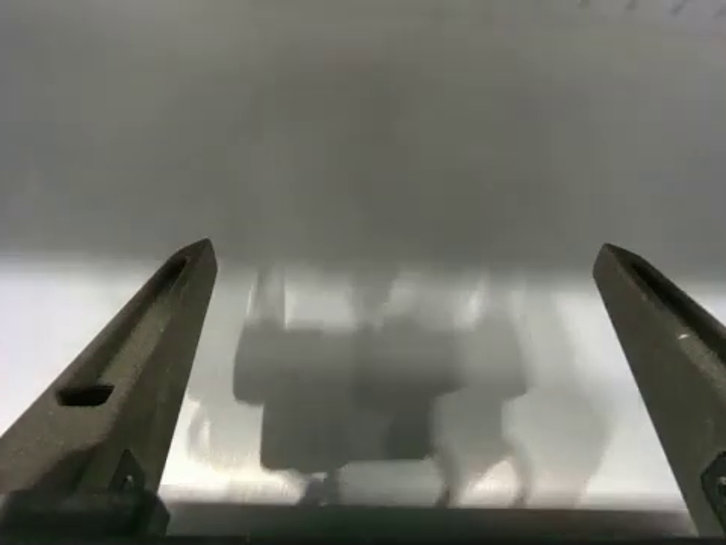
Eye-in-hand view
(1) With the spot at pixel (693,353) as zero, what's the depth of the spot at pixel (593,167)? I need it in metres. Roughly is fine.
Solution: 0.15 m, approximately.
(2) With the spot at pixel (366,477) as zero, what's the depth of the spot at pixel (586,99)? I need it in metres. Roughly is fine.
Solution: 0.07 m, approximately.
(3) How far does the spot at pixel (365,191) sit from the spot at pixel (534,96)? I need it in metres. Roughly is fine.
Solution: That's roughly 0.10 m.
